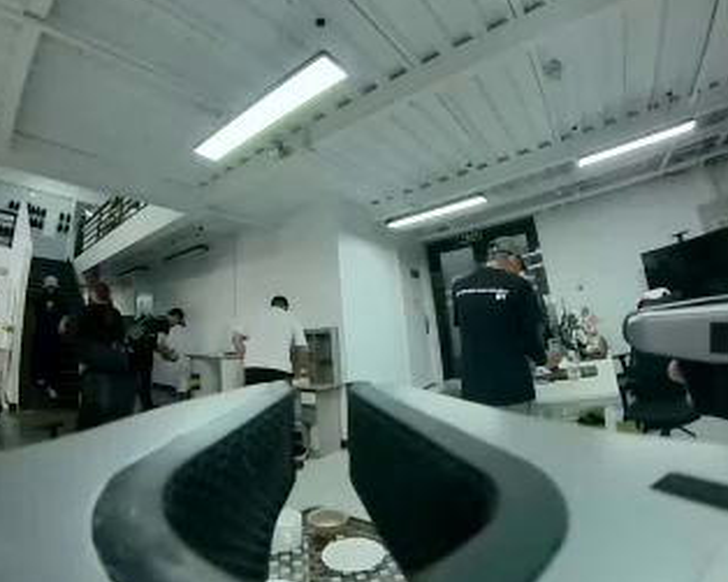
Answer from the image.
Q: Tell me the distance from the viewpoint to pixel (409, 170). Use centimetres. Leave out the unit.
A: 367.5
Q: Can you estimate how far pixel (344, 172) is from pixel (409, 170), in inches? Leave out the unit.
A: 28.6
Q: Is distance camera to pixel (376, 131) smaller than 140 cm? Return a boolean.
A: False
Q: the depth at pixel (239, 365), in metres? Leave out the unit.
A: 4.304
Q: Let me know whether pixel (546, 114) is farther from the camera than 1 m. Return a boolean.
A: True
